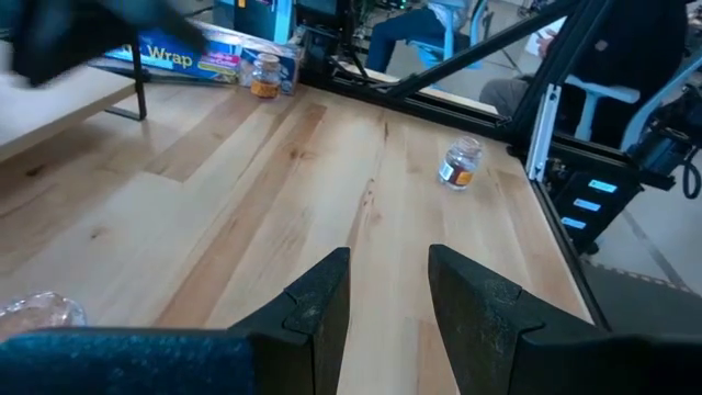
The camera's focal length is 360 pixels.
What's the span of the jar at (462, 160) along its longest direction?
Estimated 0.066 m.
need width of the jar at (462, 160)
0.040 m, roughly.
Range to the jar at (462, 160)?
About 0.433 m from the camera.
